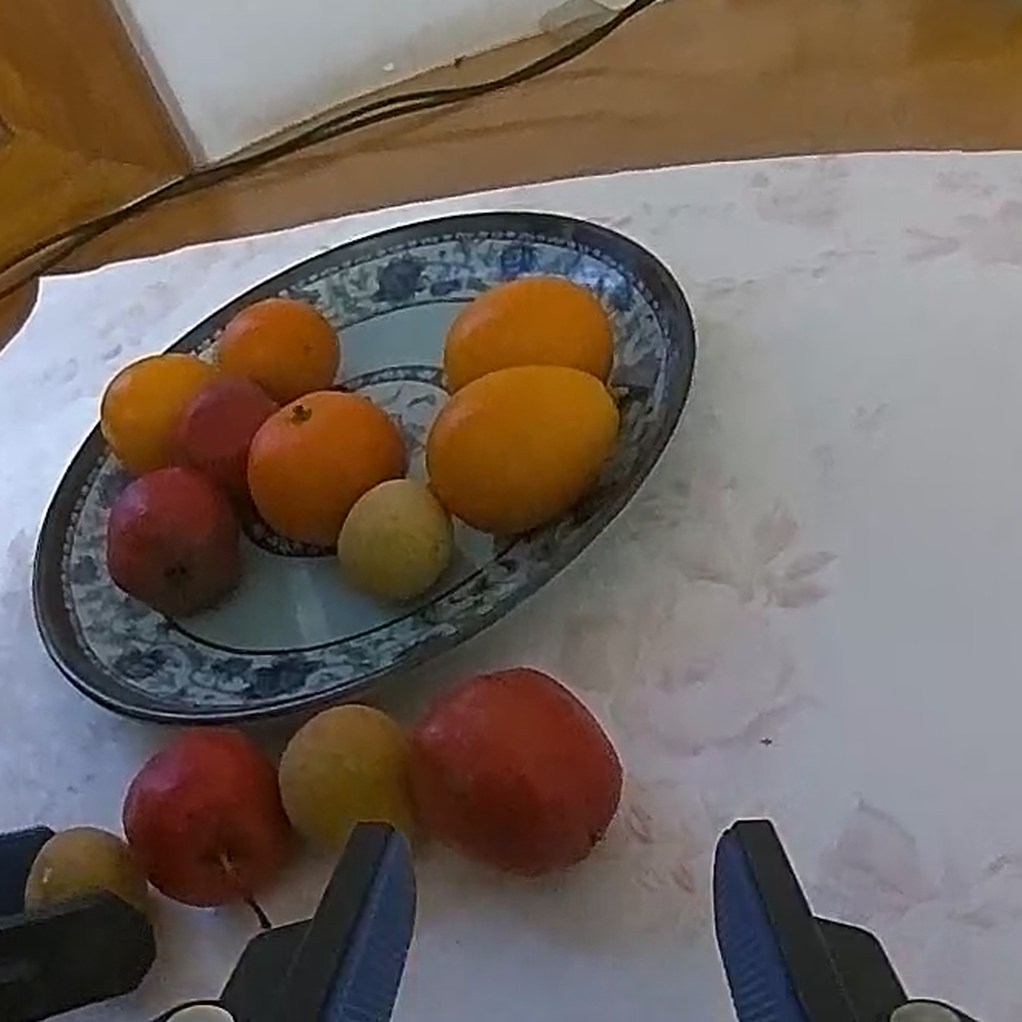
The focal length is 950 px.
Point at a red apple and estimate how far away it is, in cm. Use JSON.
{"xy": [168, 532], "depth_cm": 19.5}
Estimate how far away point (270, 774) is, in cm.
15.9
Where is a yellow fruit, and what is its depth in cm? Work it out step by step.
Location: (520, 441)
Endpoints: (477, 527), (557, 367)
Span in the image = √((557 − 477)² + (527 − 367)²) = 179 px
Real span ≈ 3.5 cm
Distance = focal length × real span ÷ span in the image = 950 × 3.5 ÷ 179 = 18.6 cm
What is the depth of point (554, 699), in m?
0.147
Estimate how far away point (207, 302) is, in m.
0.346
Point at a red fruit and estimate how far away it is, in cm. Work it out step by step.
Location: (520, 776)
Endpoints: (424, 715), (607, 824)
Span in the image = √((607 − 424)² + (824 − 715)²) = 213 px
Real span ≈ 3.3 cm
Distance = focal length × real span ÷ span in the image = 950 × 3.3 ÷ 213 = 14.7 cm
